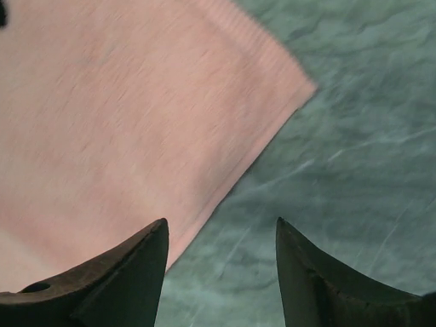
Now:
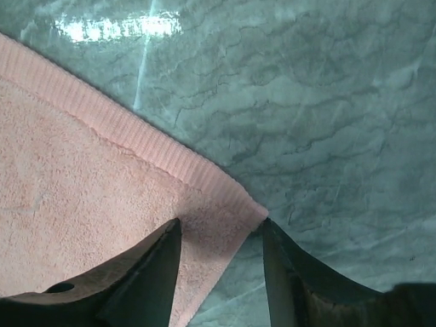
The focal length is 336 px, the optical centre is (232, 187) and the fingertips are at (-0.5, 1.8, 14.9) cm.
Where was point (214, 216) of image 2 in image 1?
[264, 89]
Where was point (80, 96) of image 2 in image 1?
out of view
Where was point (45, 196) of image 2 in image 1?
[114, 50]
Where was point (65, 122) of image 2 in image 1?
out of view
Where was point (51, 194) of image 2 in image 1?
[120, 48]
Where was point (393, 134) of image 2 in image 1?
out of view
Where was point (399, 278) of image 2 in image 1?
[425, 179]
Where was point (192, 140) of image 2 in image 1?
[259, 10]
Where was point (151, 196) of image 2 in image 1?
[211, 57]
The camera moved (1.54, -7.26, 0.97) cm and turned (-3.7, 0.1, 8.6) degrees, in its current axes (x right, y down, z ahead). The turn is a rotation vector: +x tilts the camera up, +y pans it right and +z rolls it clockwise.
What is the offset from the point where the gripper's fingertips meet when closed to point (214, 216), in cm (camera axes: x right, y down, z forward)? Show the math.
Same point in image 1: (264, 89)
Lens distortion: small
Without the rotation = (264, 89) rotated by (3.7, -0.1, -8.6) degrees = (247, 61)
Shift in y = 61 − 216 = -155 px
Pixels from centre = 61 − 187 = -126 px
Depth = (focal length × move down − pixels from centre × move ahead) ÷ shift = (336 × (-7.26) − (-126) × 0.97) ÷ (-155) = (-2439.36 − (-122.22)) ÷ (-155) = -2317.14 ÷ (-155) = 14.9 cm
Right of the camera = (x − centre x) × depth ÷ focal length = (214 − 232) × 14.9 ÷ 336 = -0.8 cm
Down from the camera = (y − centre y) × depth ÷ focal length = (216 − 187) × 14.9 ÷ 336 = 1.3 cm
Offset = (right, down, depth) − fingertips = (-0.8, 1.3, 14.9) − (-0.5, 1.8, 14.9) = (-0.3, -0.5, 0.0) cm
Between the fingers? yes
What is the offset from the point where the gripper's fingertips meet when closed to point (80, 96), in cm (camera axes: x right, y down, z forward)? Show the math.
Same point in image 1: out of view, so can't triangulate
Estimated depth ≈ 13.3 cm
Right of the camera = (x − centre x) × depth ÷ focal length = (80 − 232) × 13.3 ÷ 336 = -6.0 cm
Down from the camera = (y − centre y) × depth ÷ focal length = (96 − 187) × 13.3 ÷ 336 = -3.6 cm
Offset = (right, down, depth) − fingertips = (-6.0, -3.6, 13.3) − (-0.5, 1.8, 14.9) = (-5.5, -5.4, -1.6) cm
Between the fingers? no
